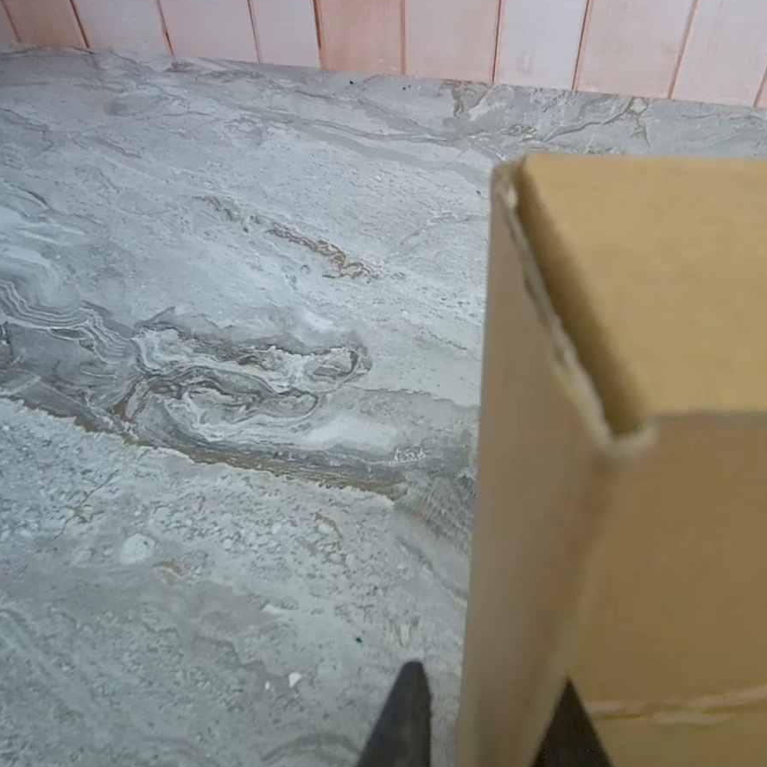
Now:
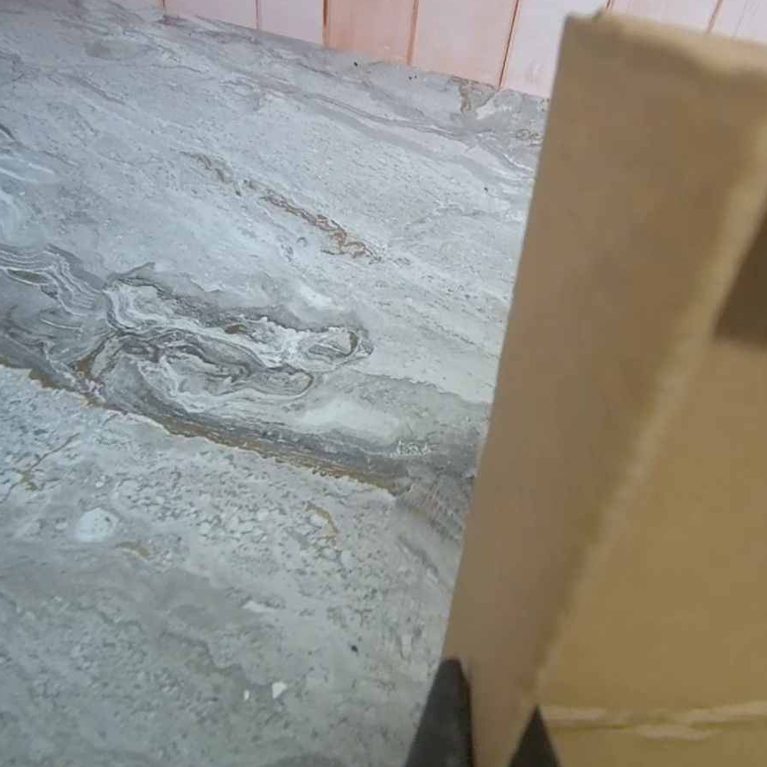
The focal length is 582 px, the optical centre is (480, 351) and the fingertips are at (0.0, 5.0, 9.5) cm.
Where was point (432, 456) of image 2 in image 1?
[427, 460]
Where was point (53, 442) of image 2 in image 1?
[97, 480]
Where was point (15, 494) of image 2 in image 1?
[69, 528]
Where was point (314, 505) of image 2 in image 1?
[321, 515]
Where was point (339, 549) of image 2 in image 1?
[343, 553]
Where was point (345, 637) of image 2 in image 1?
[351, 631]
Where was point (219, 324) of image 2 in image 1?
[233, 357]
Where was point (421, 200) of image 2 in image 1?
[416, 213]
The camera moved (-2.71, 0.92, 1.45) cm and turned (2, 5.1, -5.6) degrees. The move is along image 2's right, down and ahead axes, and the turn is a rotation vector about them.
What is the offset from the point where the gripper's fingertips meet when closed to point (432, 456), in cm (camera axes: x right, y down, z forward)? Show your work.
Same point in image 1: (427, 460)
Lens distortion: small
Corrected for the turn = (427, 460) rotated by (-2, -5.1, 5.6) degrees = (362, 474)
Disparity in x = 362 - 432 = -70 px
Pixels from centre = 362 - 480 = -118 px
Depth = (focal length * move right - pixels from centre * move ahead) / disparity = (582 * (-2.71) - (-118) * 1.45) / (-70) = (-1577.22 - (-171.1)) / (-70) = -1406.12 / (-70) = 20.1 cm
Right of the camera ~ -1.7 cm
Down from the camera ~ 3.4 cm
Offset = (right, down, depth) - fingertips = (-1.7, 3.4, 20.1) - (0.0, 5.0, 9.5) = (-1.7, -1.6, 10.6) cm
Would closing now pinch that exact spot? no
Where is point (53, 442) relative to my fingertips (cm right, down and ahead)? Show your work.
Same point in image 1: (97, 480)
Lens distortion: small
Corrected for the turn = (97, 480) rotated by (-2, -5.1, 5.6) degrees = (2, 467)
Disparity in x = 2 - 53 = -51 px
Pixels from centre = 2 - 480 = -478 px
Depth = (focal length * move right - pixels from centre * move ahead) / disparity = (582 * (-2.71) - (-478) * 1.45) / (-51) = (-1577.22 - (-693.1)) / (-51) = -884.12 / (-51) = 17.3 cm
Right of the camera ~ -12.7 cm
Down from the camera ~ 2.5 cm
Offset = (right, down, depth) - fingertips = (-12.7, 2.5, 17.3) - (0.0, 5.0, 9.5) = (-12.7, -2.5, 7.8) cm
Would closing now pinch that exact spot? no
